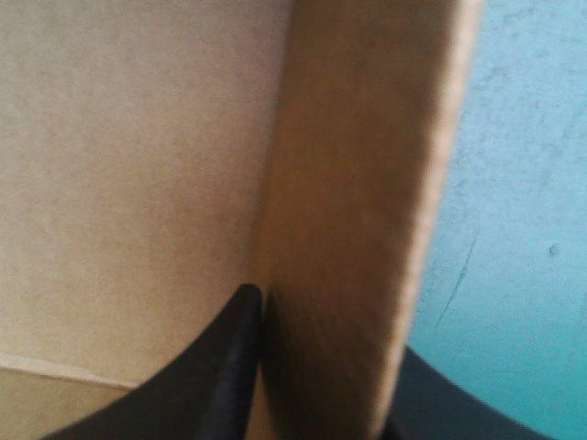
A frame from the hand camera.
The depth of the spot at (16, 115) is 175 mm.
From the viewpoint of this photo, the spot at (217, 149) is 175 mm away.
Going straight from the spot at (217, 149) to the spot at (113, 414) covers 122 mm.
In this image, the depth of the spot at (576, 177) is roughly 178 mm.
